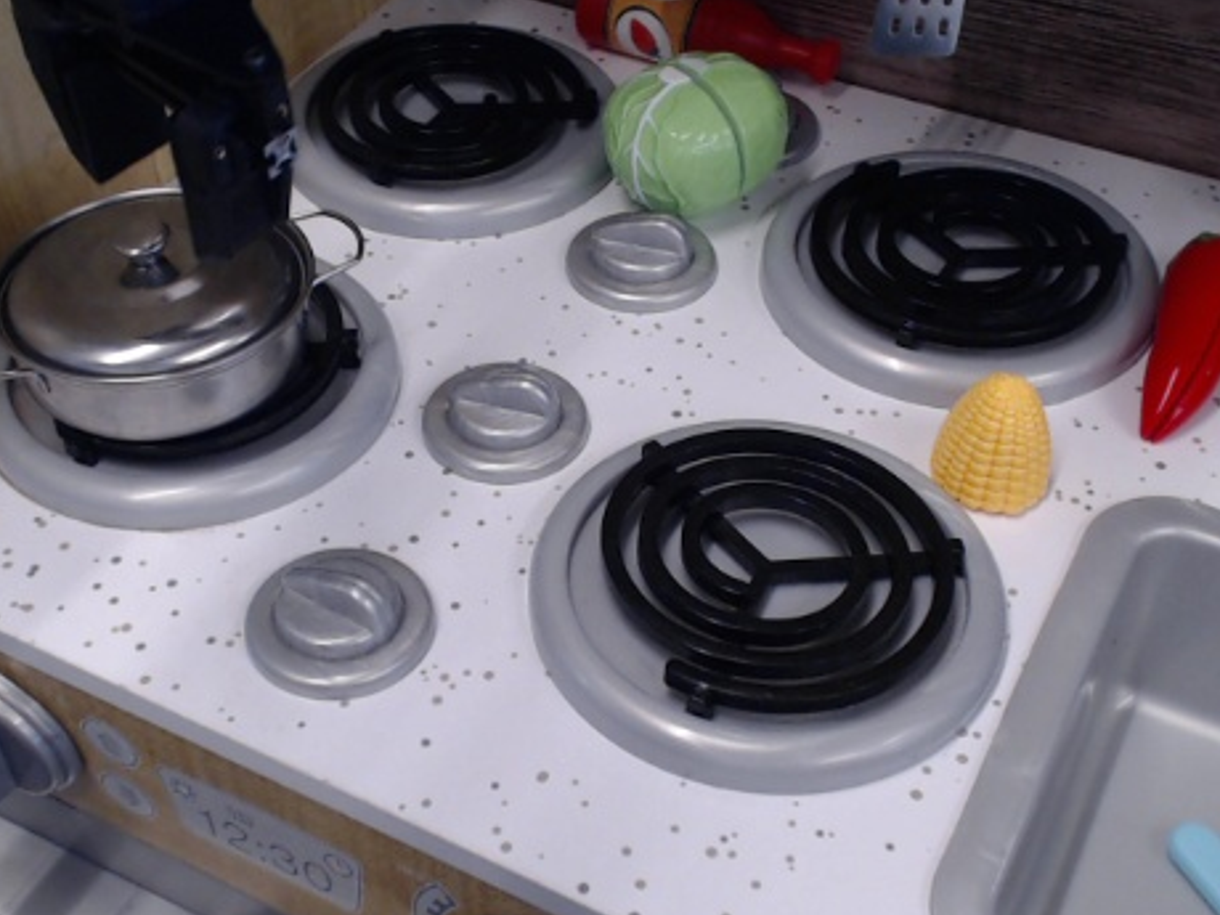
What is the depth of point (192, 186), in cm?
39.9
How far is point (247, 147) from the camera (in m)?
0.386
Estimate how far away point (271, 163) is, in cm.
38.7
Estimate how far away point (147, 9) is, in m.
0.380
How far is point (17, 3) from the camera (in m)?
0.412
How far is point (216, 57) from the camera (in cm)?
37.2
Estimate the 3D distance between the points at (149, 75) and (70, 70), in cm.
3.5
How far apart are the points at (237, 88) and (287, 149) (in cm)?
1.8
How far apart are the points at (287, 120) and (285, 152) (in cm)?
1.5
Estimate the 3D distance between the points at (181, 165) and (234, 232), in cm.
2.8
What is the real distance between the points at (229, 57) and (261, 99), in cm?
1.2
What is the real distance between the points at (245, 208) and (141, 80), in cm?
4.0
